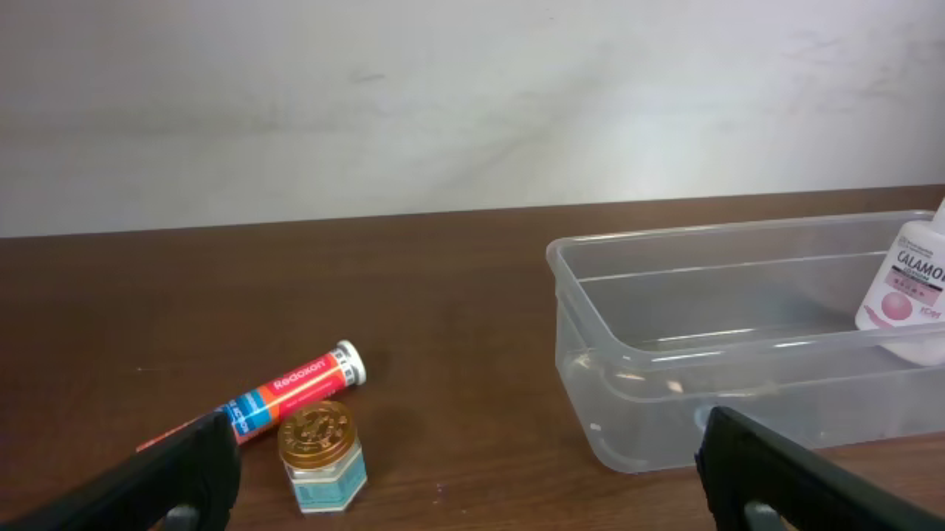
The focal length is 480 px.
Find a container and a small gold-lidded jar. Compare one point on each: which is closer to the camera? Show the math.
Container: at (706, 310), depth ≈ 37.5 cm
Small gold-lidded jar: at (319, 447), depth ≈ 24.3 cm
Depths: 24.3 < 37.5
Closer: small gold-lidded jar
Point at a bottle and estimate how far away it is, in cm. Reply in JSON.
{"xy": [904, 301], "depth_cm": 34.0}
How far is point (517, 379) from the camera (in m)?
0.353
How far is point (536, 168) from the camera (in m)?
0.614
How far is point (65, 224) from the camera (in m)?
0.580
